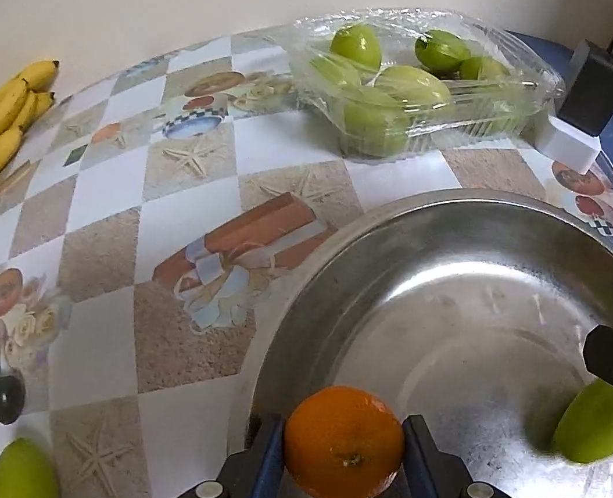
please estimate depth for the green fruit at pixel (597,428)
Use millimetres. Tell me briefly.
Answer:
The distance from the camera to the green fruit at pixel (597,428) is 94 mm.
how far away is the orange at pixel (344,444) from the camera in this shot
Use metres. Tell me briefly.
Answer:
Seen from the camera, the orange at pixel (344,444) lies at a depth of 0.089 m.
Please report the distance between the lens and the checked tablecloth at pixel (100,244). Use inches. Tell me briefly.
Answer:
The camera sees the checked tablecloth at pixel (100,244) at a depth of 8.0 in.
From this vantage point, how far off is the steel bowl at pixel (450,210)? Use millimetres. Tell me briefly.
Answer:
The distance between the lens and the steel bowl at pixel (450,210) is 159 mm.
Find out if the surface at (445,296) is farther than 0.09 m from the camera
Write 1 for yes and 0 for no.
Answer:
1
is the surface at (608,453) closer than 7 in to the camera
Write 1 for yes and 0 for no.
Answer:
1
